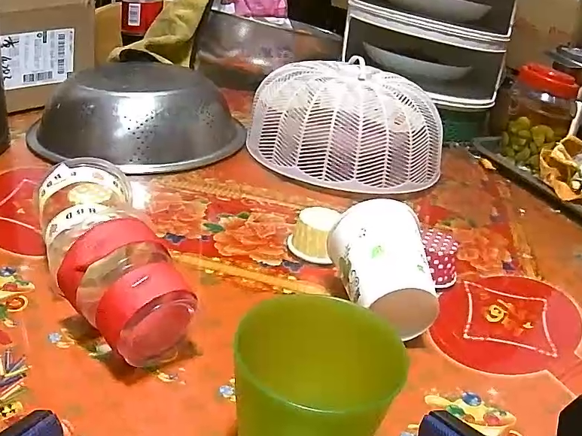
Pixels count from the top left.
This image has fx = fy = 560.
1. Looking at the picture, what's the actual width of the white paper cup located at (383, 263)? Give it in mm. Number only.
60
2. Measure longest side of the white paper cup located at (383, 263). Give it in mm. Number only.
99
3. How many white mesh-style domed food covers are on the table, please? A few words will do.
Just one
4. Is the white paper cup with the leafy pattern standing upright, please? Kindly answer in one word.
No
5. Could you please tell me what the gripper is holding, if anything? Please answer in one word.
Nothing
